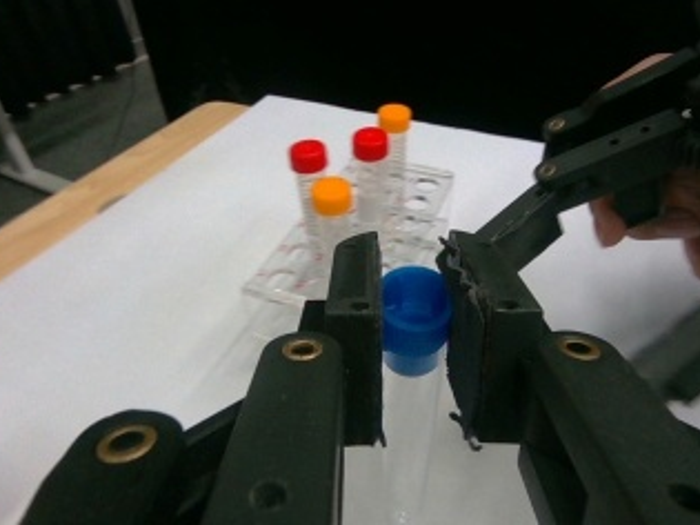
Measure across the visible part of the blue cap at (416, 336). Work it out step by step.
Actual size ≈ 2.2 cm
Edge pixels: (416, 268), (416, 374)
Apparent size = 374 - 268 = 106 px
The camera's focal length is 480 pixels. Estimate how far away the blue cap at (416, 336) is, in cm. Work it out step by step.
Distance = focal length · actual size / apparent size = 480 · 2.2 / 106 = 10.0 cm
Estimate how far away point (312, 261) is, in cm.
28.1
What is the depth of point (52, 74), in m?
2.048
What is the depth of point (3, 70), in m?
1.879
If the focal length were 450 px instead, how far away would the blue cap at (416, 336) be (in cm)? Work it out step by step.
Distance = focal length · actual size / apparent size = 450 · 2.2 / 106 = 9.3 cm
